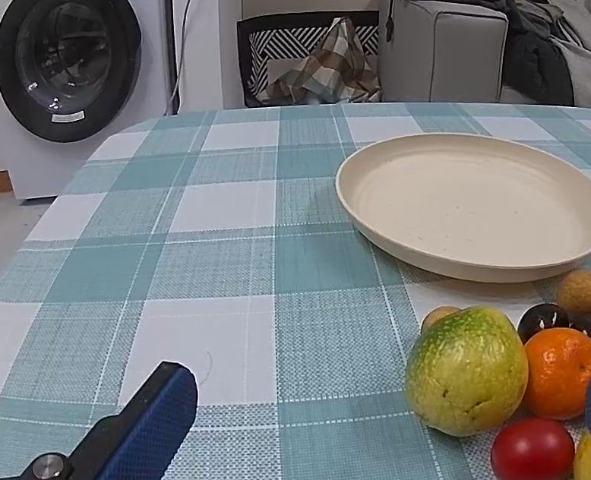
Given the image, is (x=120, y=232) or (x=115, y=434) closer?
(x=115, y=434)

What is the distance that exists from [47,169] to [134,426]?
57.26 inches

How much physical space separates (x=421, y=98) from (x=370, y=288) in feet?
3.14

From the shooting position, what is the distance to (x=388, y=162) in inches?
14.49

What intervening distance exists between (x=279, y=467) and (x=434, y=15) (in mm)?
1001

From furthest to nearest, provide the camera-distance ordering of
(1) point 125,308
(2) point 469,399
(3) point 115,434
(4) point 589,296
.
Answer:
(1) point 125,308, (4) point 589,296, (2) point 469,399, (3) point 115,434

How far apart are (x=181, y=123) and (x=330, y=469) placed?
0.44 meters

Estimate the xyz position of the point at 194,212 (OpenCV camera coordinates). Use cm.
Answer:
(-7.6, -2.0, 34.6)

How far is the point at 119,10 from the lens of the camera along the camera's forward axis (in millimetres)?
1033

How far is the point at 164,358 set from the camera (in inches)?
8.82

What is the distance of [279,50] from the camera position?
1.62 meters

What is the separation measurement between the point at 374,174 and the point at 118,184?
8.84 inches

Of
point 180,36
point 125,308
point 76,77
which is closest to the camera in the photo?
point 125,308

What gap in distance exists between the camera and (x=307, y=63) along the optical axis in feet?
5.10

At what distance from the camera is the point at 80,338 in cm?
23.7

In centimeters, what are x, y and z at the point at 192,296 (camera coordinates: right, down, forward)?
(-6.0, 3.2, 26.3)

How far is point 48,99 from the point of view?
1171mm

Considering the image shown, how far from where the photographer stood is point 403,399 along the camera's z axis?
0.635 feet

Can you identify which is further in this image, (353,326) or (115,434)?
(353,326)

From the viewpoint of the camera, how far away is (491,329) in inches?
6.27

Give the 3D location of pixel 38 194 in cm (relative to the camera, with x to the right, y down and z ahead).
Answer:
(-84.8, -13.8, 135.2)

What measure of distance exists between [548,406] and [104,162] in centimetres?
43.2

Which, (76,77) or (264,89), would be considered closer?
(76,77)
